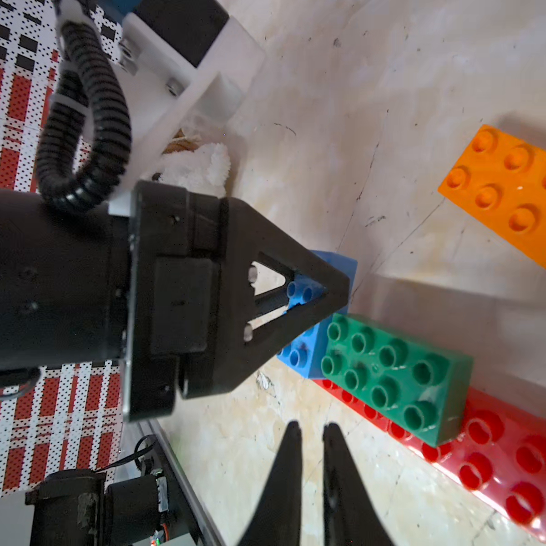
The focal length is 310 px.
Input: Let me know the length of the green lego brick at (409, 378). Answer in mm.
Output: Approximately 64 millimeters
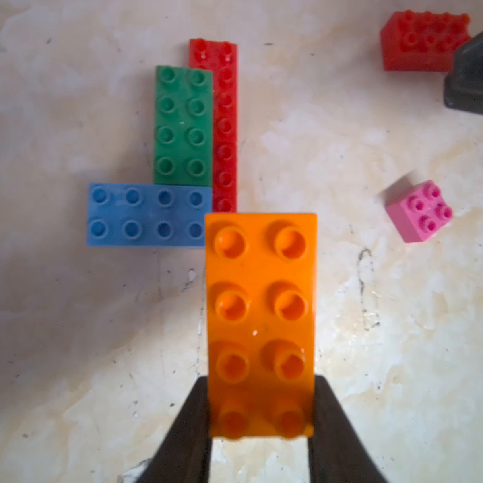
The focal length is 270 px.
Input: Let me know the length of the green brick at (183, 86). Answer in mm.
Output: Approximately 63 millimeters
